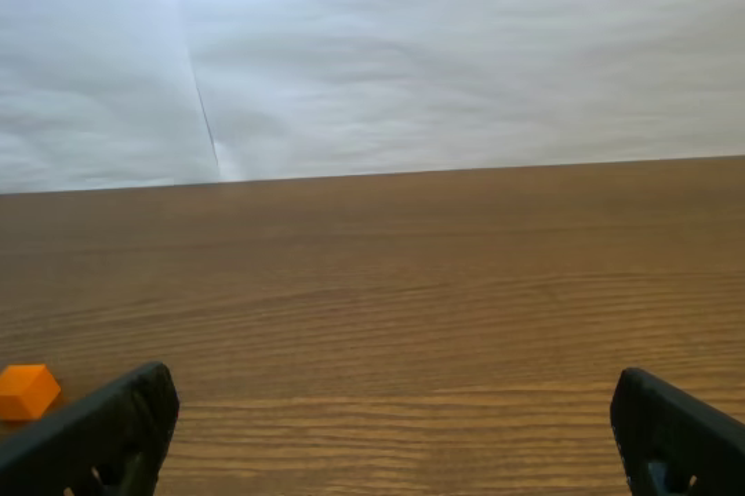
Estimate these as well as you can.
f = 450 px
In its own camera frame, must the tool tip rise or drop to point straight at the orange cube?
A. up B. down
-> B
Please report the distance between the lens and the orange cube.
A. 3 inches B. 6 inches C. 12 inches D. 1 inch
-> C
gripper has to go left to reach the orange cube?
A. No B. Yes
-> B
